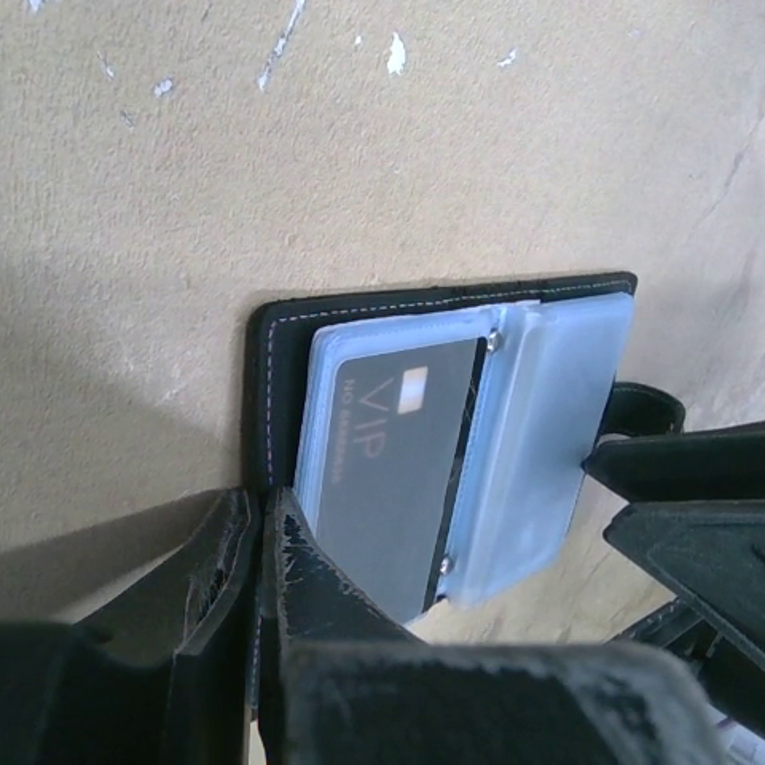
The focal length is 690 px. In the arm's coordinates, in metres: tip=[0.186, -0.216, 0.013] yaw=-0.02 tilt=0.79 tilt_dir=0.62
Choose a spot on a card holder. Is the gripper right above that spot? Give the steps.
Card holder: pixel (274, 383)
Going straight down, the gripper lands at: (245, 492)
Offset right in the image ≈ 0.003 m
Offset up in the image ≈ 0.028 m
Image right, in the arm's axes = (cos(yaw), sin(yaw)) = (cos(-0.02), sin(-0.02)) = (1.000, -0.020)
Image up, in the arm's axes = (-sin(yaw), cos(yaw)) = (0.020, 1.000)
Move = offset right × image right + offset up × image up = 0.003 × (1.000, -0.020) + 0.028 × (0.020, 1.000) = (0.004, 0.028) m
New position = tip + move = (0.186, -0.216) + (0.004, 0.028) = (0.190, -0.188) m
Distance to move = √(0.004² + 0.028²) = 0.028 m
Lined up (within 0.02 m)? 0.028 ≥ 0.02, so no
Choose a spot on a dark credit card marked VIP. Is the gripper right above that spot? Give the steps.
Dark credit card marked VIP: pixel (396, 464)
Going straight down, the gripper lands at: (245, 492)
Offset right in the image ≈ 0.040 m
Offset up in the image ≈ -0.003 m
Image right, in the arm's axes = (cos(yaw), sin(yaw)) = (cos(-0.02), sin(-0.02)) = (1.000, -0.020)
Image up, in the arm's axes = (-sin(yaw), cos(yaw)) = (0.020, 1.000)
Move = offset right × image right + offset up × image up = 0.040 × (1.000, -0.020) + (-0.003) × (0.020, 1.000) = (0.040, -0.004) m
New position = tip + move = (0.186, -0.216) + (0.040, -0.004) = (0.226, -0.220) m
Distance to move = √(0.040² + (-0.004)²) = 0.040 m
Lined up (within 0.02 m)? 0.040 ≥ 0.02, so no
